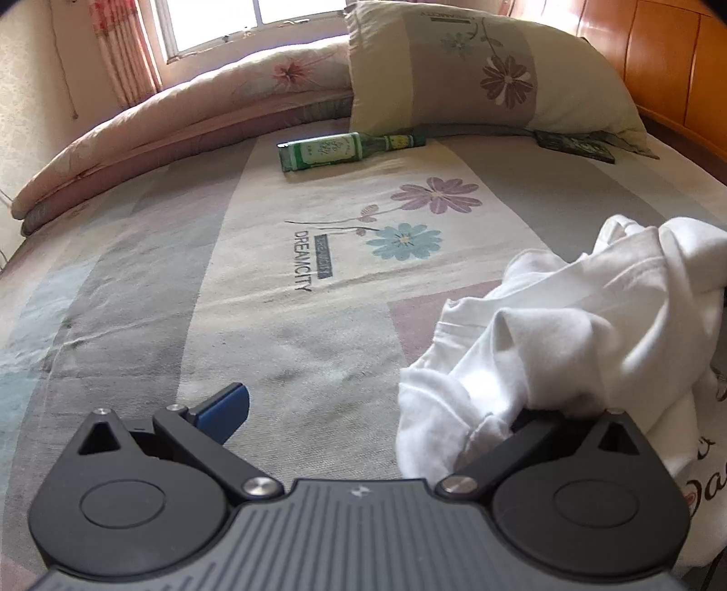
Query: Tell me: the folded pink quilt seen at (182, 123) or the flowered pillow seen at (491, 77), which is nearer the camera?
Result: the flowered pillow
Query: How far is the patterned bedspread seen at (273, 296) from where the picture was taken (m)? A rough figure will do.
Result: 0.28 metres
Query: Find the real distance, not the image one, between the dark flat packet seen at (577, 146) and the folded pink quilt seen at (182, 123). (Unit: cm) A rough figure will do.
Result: 81 centimetres
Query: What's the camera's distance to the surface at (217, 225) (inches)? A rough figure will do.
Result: 15 inches
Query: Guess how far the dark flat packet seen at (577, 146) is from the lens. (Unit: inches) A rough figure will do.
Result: 18 inches
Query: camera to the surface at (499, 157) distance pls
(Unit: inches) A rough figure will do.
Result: 18 inches
